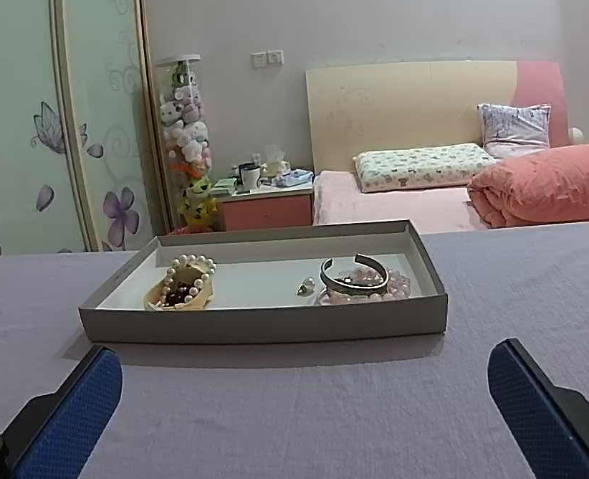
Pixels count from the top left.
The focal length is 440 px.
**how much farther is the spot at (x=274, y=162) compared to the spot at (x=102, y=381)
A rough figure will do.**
approximately 219 cm

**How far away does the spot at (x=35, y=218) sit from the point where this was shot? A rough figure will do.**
approximately 135 cm

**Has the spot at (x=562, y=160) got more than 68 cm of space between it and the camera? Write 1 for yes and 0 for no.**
1

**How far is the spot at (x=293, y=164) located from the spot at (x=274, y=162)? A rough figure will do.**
approximately 15 cm

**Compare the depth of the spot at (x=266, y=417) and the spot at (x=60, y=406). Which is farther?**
the spot at (x=266, y=417)

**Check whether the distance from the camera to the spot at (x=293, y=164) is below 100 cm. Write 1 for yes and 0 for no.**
0

